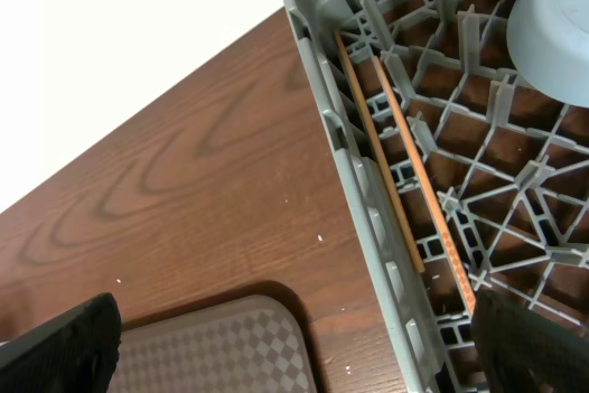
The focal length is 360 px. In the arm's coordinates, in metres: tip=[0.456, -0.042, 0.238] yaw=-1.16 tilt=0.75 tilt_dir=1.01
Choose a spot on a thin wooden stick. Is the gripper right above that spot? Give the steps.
Thin wooden stick: pixel (411, 246)
Going straight down, the gripper lands at: (413, 278)
Offset right in the picture ≈ -0.005 m
Offset up in the picture ≈ 0.024 m
Picture right, in the arm's axes = (cos(yaw), sin(yaw)) = (cos(-1.16), sin(-1.16)) = (0.399, -0.917)
Picture up, in the arm's axes = (-sin(yaw), cos(yaw)) = (0.917, 0.399)
Move = offset right * picture right + offset up * picture up = -0.005 * (0.399, -0.917) + 0.024 * (0.917, 0.399) = (0.020, 0.014) m
Goal = tip + move = (0.456, -0.042) + (0.020, 0.014) = (0.476, -0.028) m
Distance to move = sqrt(0.020^2 + 0.014^2) = 0.024 m
Lined up (within 0.02 m)? 0.024 >= 0.02, so no
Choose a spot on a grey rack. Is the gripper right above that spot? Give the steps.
Grey rack: pixel (429, 326)
Going straight down, the gripper lands at: (413, 278)
Offset right in the picture ≈ 0.008 m
Offset up in the picture ≈ -0.035 m
Picture right, in the arm's axes = (cos(yaw), sin(yaw)) = (cos(-1.16), sin(-1.16)) = (0.399, -0.917)
Picture up, in the arm's axes = (-sin(yaw), cos(yaw)) = (0.917, 0.399)
Move = offset right * picture right + offset up * picture up = 0.008 * (0.399, -0.917) + (-0.035) * (0.917, 0.399) = (-0.029, -0.021) m
Goal = tip + move = (0.456, -0.042) + (-0.029, -0.021) = (0.427, -0.063) m
Distance to move = sqrt((-0.029)^2 + (-0.021)^2) = 0.036 m
Lined up (within 0.02 m)? 0.036 >= 0.02, so no
